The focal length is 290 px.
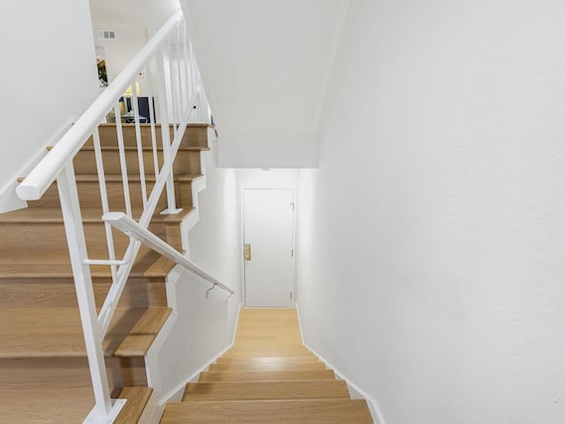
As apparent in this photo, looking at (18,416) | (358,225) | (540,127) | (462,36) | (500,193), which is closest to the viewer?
(540,127)

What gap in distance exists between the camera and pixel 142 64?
1278 millimetres

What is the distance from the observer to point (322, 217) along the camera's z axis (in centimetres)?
257

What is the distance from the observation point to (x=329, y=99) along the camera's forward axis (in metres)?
2.17

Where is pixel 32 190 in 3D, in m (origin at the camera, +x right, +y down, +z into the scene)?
(-0.58, -0.05, 0.67)

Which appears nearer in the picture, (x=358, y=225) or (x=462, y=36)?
(x=462, y=36)

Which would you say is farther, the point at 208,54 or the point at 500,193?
the point at 208,54

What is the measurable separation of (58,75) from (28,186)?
208 cm

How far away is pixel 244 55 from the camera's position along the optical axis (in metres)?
1.92

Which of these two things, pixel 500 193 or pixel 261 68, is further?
pixel 261 68

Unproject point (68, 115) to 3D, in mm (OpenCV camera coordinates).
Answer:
(-1709, -767, 2278)

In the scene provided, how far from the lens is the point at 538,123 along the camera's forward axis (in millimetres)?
507

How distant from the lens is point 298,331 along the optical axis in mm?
4271

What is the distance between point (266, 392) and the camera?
5.47ft

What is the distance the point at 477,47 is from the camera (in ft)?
2.14

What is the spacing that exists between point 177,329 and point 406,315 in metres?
1.20

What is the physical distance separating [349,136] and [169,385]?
63.5 inches

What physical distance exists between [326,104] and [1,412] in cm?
241

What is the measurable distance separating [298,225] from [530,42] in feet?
13.1

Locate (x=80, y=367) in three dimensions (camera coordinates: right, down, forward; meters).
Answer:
(-0.79, 0.61, 1.12)

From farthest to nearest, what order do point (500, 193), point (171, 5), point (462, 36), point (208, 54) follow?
point (171, 5) > point (208, 54) > point (462, 36) > point (500, 193)

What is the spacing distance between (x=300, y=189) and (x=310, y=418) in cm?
326

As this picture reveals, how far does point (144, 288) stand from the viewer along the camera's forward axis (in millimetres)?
1385
